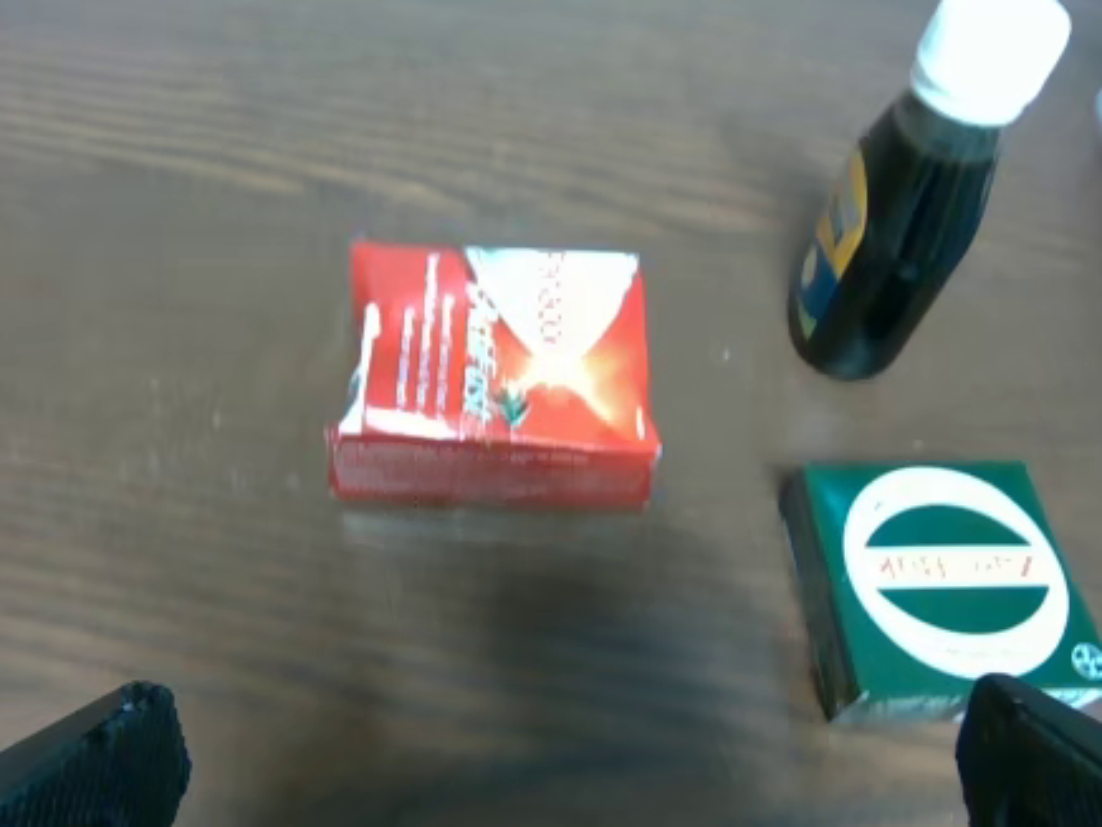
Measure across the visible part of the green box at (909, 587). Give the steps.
True size ~ 6.6 cm
Edges: (799, 597), (1071, 574)
Size in the image = sqrt((1071 - 799)**2 + (597 - 574)**2) = 273 px
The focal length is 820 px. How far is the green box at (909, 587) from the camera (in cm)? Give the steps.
Depth = focal length * true size / size in the image = 820 * 6.6 / 273 = 19.8 cm
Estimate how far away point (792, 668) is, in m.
0.211
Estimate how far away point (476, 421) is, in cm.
20.8
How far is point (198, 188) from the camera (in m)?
0.294
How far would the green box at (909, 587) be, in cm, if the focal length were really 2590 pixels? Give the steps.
Depth = focal length * true size / size in the image = 2590 * 6.6 / 273 = 62.6 cm
